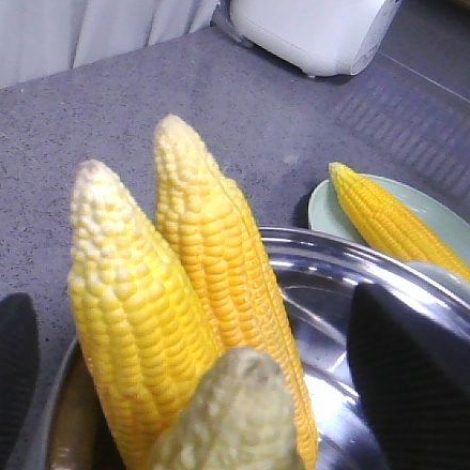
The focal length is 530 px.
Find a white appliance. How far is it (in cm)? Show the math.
Pixel: (319, 12)
Edges: (230, 16), (393, 16)
Span in pixels = 393 - 230 = 163 px
Physical span ≈ 22.0 cm
Depth = focal length * physical span / span in pixels = 530 * 22.0 / 163 = 71.5 cm
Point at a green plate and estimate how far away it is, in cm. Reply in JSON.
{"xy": [329, 218], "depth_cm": 51.5}
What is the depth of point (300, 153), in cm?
62.8
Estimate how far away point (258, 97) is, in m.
0.71
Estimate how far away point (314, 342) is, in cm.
29.7
